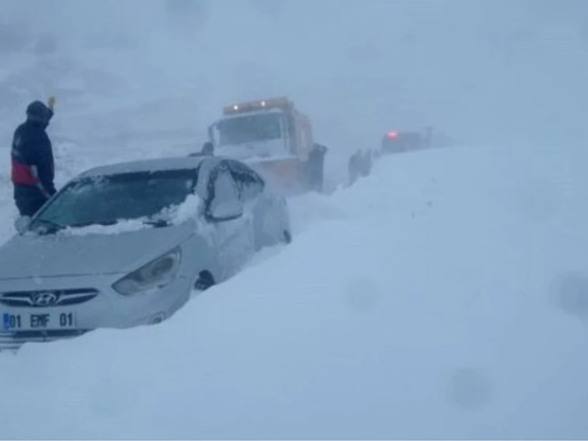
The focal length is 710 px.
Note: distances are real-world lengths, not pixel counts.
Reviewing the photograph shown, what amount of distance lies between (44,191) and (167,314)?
3.28 m

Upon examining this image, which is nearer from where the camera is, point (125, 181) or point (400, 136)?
point (125, 181)

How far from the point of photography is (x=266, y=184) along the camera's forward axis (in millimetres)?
7878

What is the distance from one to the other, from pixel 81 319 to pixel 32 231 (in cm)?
160

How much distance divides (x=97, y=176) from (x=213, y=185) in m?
1.14

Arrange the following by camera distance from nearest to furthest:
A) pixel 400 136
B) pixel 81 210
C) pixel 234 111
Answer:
pixel 81 210, pixel 234 111, pixel 400 136

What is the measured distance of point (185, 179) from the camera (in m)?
6.28

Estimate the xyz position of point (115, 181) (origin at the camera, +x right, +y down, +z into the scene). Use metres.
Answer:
(-1.64, -0.36, 6.42)

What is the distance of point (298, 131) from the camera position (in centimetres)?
1586

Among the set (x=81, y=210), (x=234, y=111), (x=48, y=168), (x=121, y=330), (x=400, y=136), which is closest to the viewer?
(x=121, y=330)

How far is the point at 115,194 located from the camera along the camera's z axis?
6.23m

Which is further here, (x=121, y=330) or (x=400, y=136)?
(x=400, y=136)

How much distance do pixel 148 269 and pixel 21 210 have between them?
3.16 metres

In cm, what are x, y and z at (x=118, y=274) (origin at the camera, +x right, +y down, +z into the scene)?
(-121, 37, 481)

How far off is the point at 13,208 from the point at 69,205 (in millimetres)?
3108

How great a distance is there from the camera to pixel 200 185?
244 inches

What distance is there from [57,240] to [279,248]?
2.44 meters

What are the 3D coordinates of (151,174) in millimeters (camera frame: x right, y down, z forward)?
(-1306, -419, 6413)

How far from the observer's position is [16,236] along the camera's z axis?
5.88 m

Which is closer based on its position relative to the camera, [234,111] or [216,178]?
[216,178]

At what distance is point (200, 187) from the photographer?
6.15 m

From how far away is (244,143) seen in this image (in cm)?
1543

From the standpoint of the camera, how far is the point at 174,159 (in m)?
6.87
